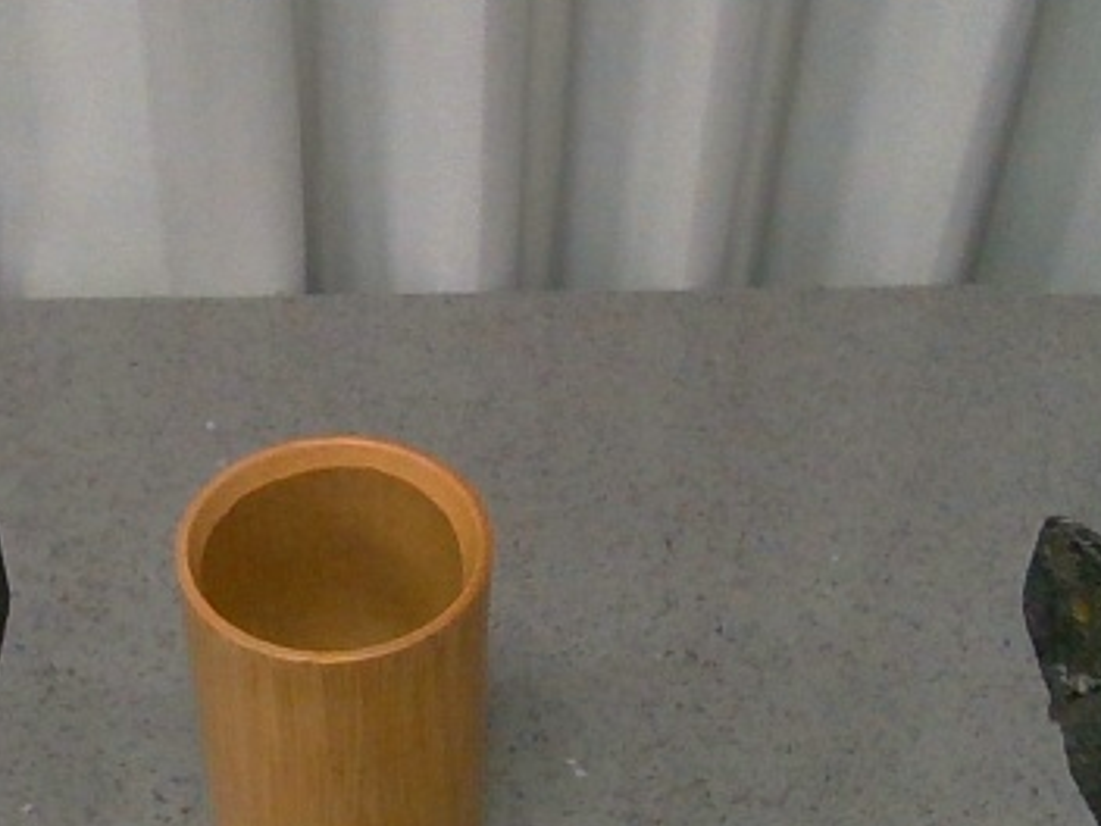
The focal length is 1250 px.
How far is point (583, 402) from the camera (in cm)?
57.8
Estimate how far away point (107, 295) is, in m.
0.660
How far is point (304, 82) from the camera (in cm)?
63.3
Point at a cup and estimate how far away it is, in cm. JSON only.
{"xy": [336, 558], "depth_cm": 35.8}
